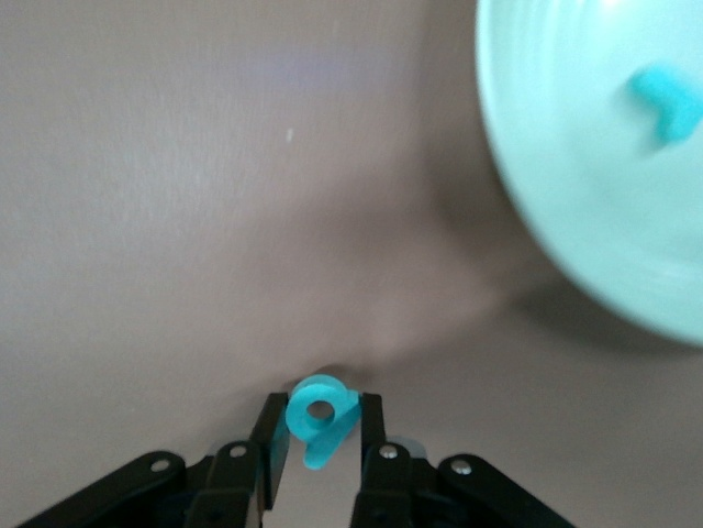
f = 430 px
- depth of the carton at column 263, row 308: Not in this picture
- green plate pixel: column 571, row 210
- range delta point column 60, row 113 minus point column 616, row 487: -0.026 meters
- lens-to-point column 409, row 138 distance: 0.153 meters
